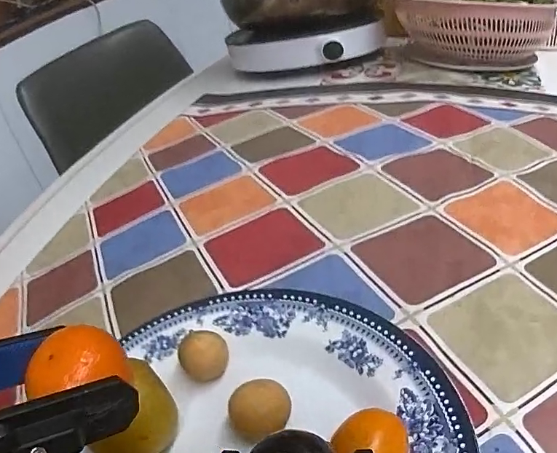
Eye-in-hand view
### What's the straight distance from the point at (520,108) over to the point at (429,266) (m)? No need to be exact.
roughly 0.29 m

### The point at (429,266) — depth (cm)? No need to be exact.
Maybe 26 cm.

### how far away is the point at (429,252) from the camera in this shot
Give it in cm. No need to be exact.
Looks like 27 cm.

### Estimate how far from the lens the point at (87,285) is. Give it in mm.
I'd say 323 mm.

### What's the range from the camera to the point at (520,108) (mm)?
Approximately 428 mm.

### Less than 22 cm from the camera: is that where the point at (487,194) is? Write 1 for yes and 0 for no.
0

